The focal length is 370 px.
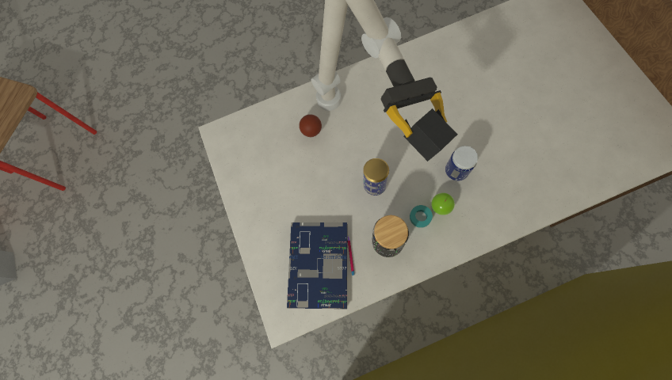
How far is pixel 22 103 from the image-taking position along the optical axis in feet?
5.93

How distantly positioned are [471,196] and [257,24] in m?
2.00

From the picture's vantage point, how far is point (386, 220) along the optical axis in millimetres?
868

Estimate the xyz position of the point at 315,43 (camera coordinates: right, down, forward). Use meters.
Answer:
(-0.134, -0.929, 2.338)

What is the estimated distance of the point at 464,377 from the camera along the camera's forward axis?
3.306 ft

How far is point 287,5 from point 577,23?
1.83 m

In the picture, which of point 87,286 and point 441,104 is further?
point 87,286

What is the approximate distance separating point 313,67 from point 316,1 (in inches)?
20.19

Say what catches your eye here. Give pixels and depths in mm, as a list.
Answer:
- ball (310,125): 1049 mm
- box (430,134): 698 mm
- jar (461,163): 940 mm
- can (376,176): 925 mm

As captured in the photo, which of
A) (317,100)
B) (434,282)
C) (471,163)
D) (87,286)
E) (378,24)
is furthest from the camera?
(87,286)

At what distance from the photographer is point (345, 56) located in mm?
2291

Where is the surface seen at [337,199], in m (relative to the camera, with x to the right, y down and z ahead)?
(0.003, 0.026, 1.042)

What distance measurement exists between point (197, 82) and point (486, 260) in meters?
1.98

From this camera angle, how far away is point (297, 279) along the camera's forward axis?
96.0 cm

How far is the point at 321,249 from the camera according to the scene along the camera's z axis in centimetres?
97.8

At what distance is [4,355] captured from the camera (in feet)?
6.22

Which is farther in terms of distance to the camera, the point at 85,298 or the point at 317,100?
the point at 85,298

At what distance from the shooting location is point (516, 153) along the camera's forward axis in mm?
1042
